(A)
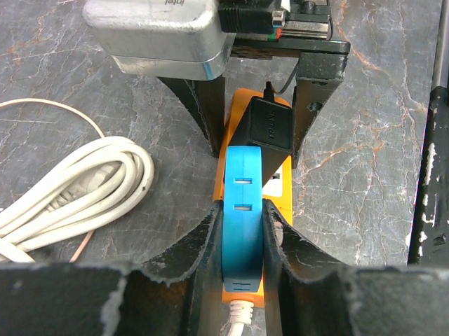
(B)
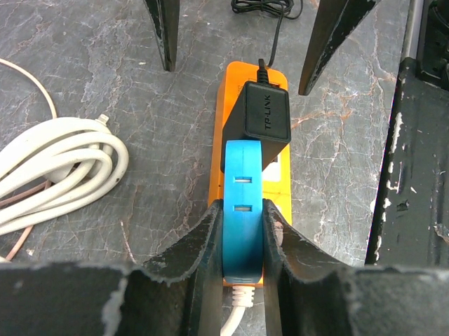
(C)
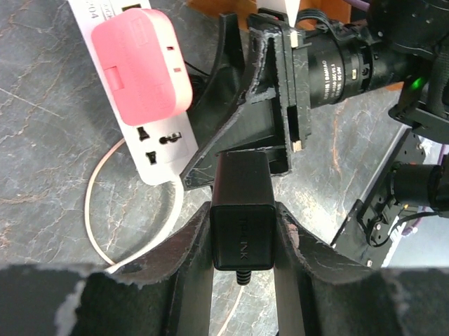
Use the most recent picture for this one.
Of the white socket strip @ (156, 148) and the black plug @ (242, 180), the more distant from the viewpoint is the white socket strip.
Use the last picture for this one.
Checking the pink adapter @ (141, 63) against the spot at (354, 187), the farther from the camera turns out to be the spot at (354, 187).
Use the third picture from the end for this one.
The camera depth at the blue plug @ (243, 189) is 13cm.
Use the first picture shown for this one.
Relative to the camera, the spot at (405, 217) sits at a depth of 24cm.
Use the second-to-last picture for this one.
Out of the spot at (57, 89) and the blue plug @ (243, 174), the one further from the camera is the spot at (57, 89).
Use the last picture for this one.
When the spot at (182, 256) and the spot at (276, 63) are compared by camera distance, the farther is the spot at (276, 63).
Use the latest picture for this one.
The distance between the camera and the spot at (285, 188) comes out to 35cm.
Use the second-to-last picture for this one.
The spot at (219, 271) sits 7cm from the camera.
